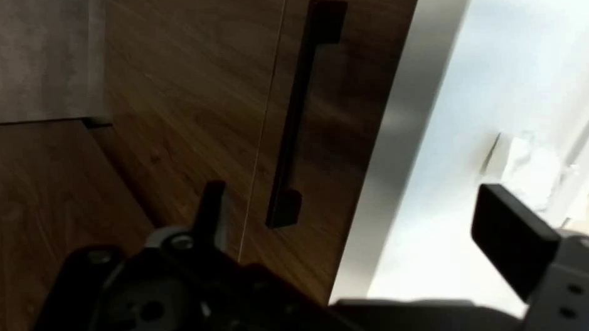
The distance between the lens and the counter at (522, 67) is 14.4 inches.
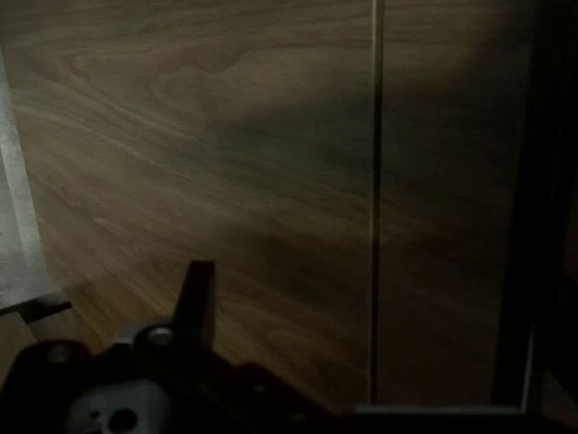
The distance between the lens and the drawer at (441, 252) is 7.9 inches.
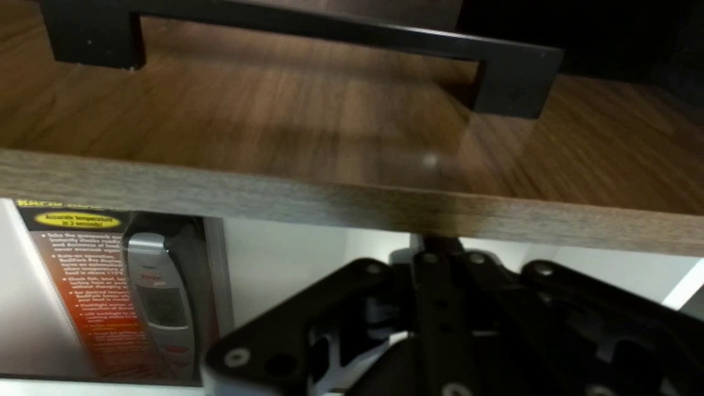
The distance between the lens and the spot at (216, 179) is 4.9 inches.
